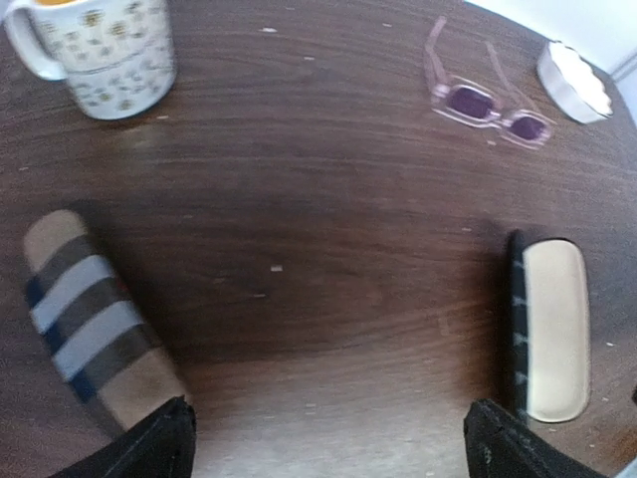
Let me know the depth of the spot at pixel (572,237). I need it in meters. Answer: 0.305 m.
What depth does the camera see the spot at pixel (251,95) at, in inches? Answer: 10.1 in.
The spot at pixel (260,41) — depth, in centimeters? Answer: 27.6 cm.
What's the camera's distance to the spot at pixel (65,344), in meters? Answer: 0.145 m.
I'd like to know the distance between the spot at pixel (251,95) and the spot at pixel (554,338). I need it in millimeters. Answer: 312 mm.
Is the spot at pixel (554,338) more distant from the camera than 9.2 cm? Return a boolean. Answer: True
